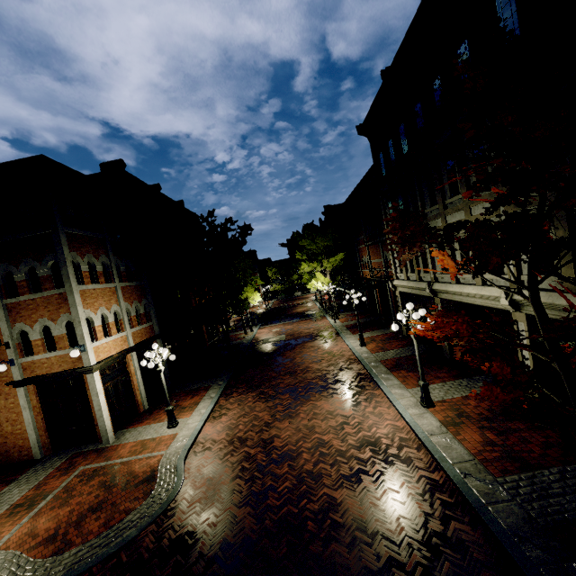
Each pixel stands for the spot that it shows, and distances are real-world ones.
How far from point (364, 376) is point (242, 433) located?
20.8 ft

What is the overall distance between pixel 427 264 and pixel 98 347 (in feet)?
51.8

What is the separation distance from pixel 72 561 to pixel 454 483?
30.1ft

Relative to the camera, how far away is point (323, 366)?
54.1 feet

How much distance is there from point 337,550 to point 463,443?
4.52 metres

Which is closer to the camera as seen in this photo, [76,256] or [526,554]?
[526,554]

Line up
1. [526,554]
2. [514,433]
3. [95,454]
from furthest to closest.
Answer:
[95,454] > [514,433] > [526,554]

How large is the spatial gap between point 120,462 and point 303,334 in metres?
17.1

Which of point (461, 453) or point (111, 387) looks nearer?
point (461, 453)

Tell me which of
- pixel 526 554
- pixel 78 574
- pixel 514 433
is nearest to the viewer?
pixel 526 554

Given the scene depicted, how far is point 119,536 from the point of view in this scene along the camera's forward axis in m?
7.23

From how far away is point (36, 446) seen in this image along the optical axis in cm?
1205

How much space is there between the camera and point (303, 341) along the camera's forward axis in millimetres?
23141

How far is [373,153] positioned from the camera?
59.4 feet

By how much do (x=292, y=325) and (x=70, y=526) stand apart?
24216 millimetres

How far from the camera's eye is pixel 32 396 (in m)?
12.1

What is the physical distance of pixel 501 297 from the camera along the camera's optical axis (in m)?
8.77

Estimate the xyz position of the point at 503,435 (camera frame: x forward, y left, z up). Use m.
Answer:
(7.98, -5.97, -4.08)

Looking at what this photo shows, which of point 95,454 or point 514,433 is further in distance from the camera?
point 95,454

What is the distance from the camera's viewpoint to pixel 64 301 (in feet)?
38.9

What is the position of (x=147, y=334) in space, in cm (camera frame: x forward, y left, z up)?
(1691, 827, -272)

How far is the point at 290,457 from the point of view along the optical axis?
9031 mm

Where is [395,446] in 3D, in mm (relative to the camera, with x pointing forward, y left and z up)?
(8555, -3195, -4718)
